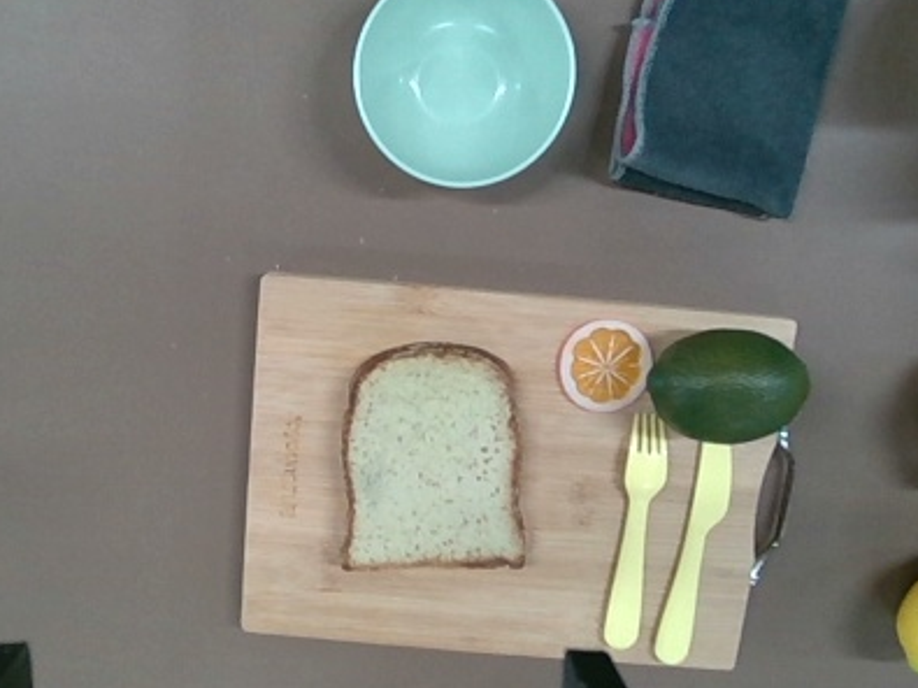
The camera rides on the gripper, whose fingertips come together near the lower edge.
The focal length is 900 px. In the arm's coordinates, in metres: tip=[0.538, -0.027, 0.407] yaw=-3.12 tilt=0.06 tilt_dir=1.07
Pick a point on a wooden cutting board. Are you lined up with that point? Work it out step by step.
Wooden cutting board: at (321, 326)
Spot straight below the gripper: (361, 332)
Error right in the picture ~ -0.024 m
Error up in the picture ~ 0.004 m
Picture right, in the arm's axes = (cos(yaw), sin(yaw)) = (cos(-3.12), sin(-3.12)) = (-1.000, -0.022)
Picture up, in the arm's axes = (-sin(yaw), cos(yaw)) = (0.022, -1.000)
Move = error right * picture right + error up * picture up = -0.024 * (-1.000, -0.022) + 0.004 * (0.022, -1.000) = (0.024, -0.003) m
Target = tip + move = (0.538, -0.027) + (0.024, -0.003) = (0.562, -0.030) m
Length of the move = sqrt(0.024**2 + (-0.003)**2) = 0.024 m
Lined up (within 0.02 m)? 0.024 >= 0.02, so no
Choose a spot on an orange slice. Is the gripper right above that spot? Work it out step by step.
Orange slice: at (605, 356)
Spot straight below the gripper: (361, 332)
Error right in the picture ~ 0.149 m
Error up in the picture ~ -0.016 m
Picture right, in the arm's axes = (cos(yaw), sin(yaw)) = (cos(-3.12), sin(-3.12)) = (-1.000, -0.022)
Picture up, in the arm's axes = (-sin(yaw), cos(yaw)) = (0.022, -1.000)
Move = error right * picture right + error up * picture up = 0.149 * (-1.000, -0.022) + (-0.016) * (0.022, -1.000) = (-0.149, 0.013) m
Target = tip + move = (0.538, -0.027) + (-0.149, 0.013) = (0.389, -0.014) m
Length of the move = sqrt((-0.149)**2 + 0.013**2) = 0.150 m
Lined up (within 0.02 m)? 0.150 >= 0.02, so no
